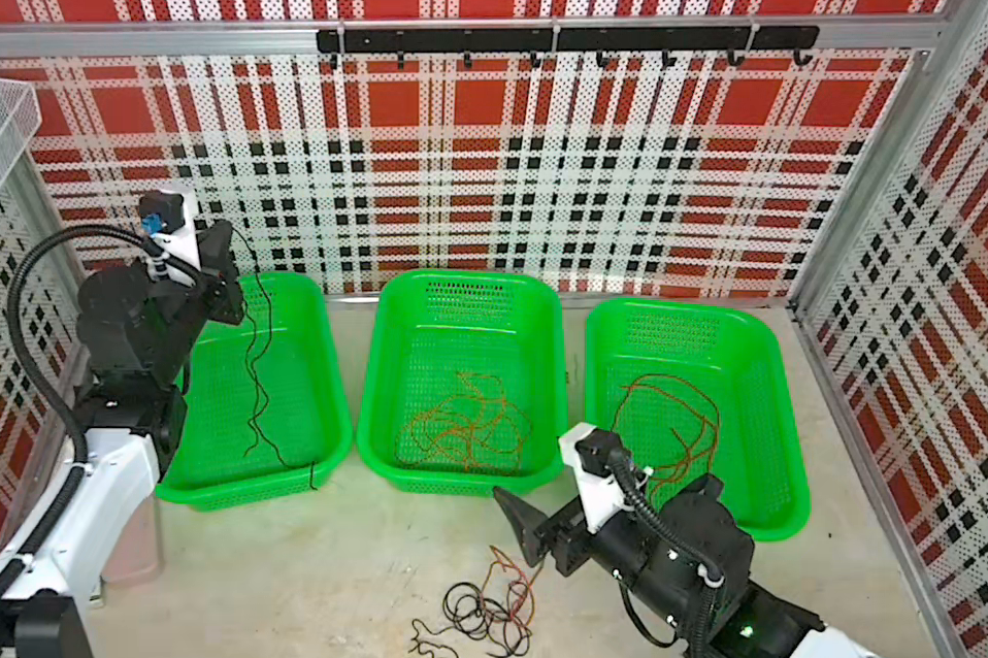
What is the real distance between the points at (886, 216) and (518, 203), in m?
0.52
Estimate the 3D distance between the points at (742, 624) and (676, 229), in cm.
75.1
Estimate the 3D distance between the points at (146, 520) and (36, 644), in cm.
53.7
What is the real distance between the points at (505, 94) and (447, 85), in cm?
8.0
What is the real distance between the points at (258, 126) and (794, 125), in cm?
73.3
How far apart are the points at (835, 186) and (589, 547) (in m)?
0.76
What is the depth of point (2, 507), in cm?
104.2
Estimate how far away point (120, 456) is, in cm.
57.8
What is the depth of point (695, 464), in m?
1.04
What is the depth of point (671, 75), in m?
0.98
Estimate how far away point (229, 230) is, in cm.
78.0
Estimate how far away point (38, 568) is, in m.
0.47
